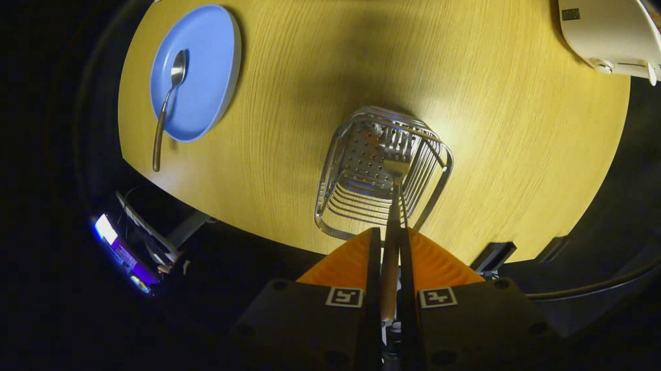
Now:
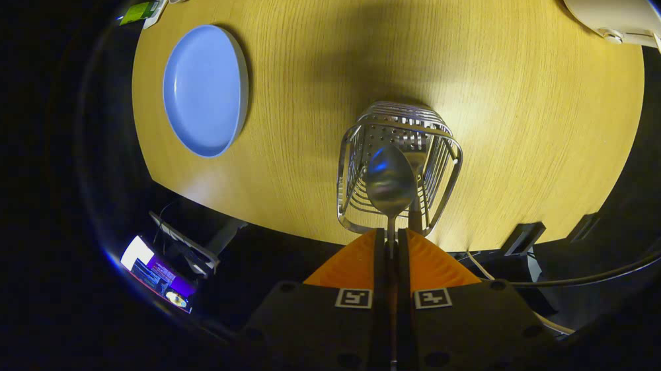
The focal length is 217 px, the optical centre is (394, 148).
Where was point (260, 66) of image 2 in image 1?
[254, 53]
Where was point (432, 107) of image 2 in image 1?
[420, 118]
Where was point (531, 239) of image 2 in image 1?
[501, 258]
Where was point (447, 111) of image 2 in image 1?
[434, 125]
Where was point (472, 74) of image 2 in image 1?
[462, 90]
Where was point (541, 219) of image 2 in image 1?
[513, 239]
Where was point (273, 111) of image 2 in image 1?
[258, 103]
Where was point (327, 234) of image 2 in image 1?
[294, 237]
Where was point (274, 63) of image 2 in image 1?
[270, 53]
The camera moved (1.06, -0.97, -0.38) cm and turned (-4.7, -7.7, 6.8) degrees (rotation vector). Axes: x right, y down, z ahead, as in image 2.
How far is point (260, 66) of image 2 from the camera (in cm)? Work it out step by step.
Match in image 1: (254, 53)
Lens distortion: too large to triangulate
Estimated depth: about 20.9 cm
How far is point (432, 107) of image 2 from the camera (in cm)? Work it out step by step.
Match in image 1: (420, 118)
Lens distortion: too large to triangulate
Estimated depth: about 22.1 cm
